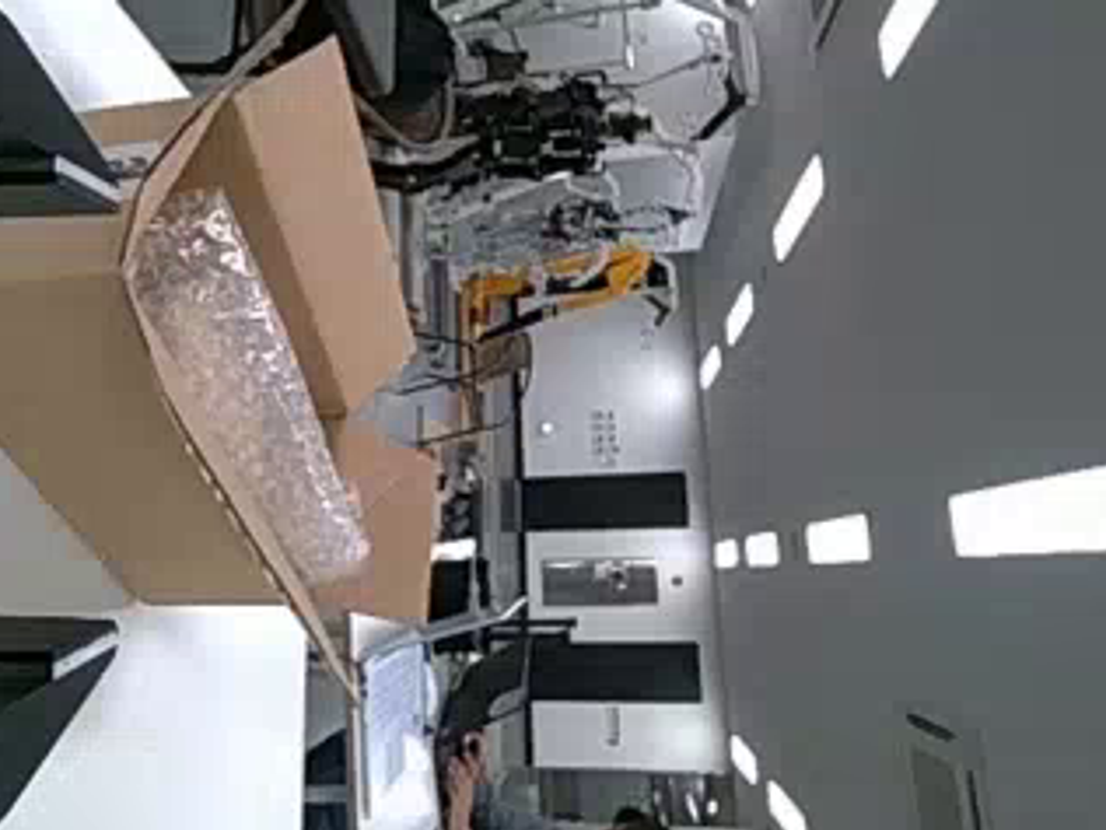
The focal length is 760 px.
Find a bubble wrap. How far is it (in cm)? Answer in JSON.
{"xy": [201, 292], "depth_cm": 29.0}
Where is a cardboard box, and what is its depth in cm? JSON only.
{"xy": [12, 302], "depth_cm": 29.1}
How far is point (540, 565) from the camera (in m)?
8.648
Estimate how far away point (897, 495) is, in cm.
410.6
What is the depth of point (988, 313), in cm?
313.6
